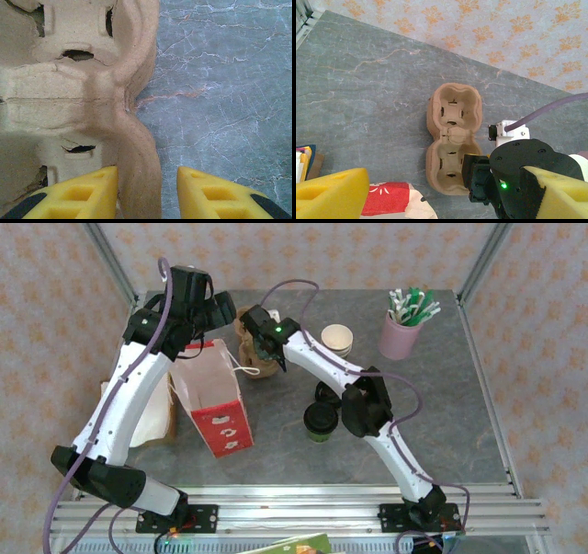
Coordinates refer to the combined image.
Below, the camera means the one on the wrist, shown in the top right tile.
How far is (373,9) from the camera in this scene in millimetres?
481

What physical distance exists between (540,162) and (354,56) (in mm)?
487

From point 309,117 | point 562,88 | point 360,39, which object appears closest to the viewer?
point 309,117

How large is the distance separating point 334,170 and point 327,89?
7.49 inches

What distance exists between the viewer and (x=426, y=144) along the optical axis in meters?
0.43

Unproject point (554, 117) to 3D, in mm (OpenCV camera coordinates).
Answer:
(360, 25, 561)

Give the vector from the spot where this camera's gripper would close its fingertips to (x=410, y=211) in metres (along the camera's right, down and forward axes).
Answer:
(-0.026, 0.052, 0.058)

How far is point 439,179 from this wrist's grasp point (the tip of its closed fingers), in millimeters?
274

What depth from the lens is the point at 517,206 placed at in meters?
0.15

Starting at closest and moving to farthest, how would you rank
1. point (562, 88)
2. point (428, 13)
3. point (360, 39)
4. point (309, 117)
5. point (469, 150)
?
point (469, 150) → point (309, 117) → point (428, 13) → point (360, 39) → point (562, 88)

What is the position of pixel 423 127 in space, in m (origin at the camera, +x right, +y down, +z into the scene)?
(-0.041, 0.044, 0.445)

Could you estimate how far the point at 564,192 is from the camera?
0.212 ft

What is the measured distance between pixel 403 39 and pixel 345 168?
0.38 metres

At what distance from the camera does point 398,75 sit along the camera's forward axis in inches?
19.01

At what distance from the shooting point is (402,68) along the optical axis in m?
0.49

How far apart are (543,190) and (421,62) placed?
1.602 ft

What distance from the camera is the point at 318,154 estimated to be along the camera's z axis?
1.151 ft

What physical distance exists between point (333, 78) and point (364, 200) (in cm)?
42.8

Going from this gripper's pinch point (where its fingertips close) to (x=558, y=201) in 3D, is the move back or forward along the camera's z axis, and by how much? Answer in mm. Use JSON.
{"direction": "back", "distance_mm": 31}

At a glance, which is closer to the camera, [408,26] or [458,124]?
[458,124]

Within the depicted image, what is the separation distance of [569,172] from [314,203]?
6.17 inches

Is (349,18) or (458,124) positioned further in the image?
(349,18)

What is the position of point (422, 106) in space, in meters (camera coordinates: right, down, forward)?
(-0.046, -0.010, 0.467)

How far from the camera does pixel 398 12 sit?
0.47 metres

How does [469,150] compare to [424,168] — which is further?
[424,168]

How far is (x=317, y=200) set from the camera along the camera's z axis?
0.202 feet

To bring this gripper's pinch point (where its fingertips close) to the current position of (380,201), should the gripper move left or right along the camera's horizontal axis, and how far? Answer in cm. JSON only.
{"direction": "left", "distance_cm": 5.4}
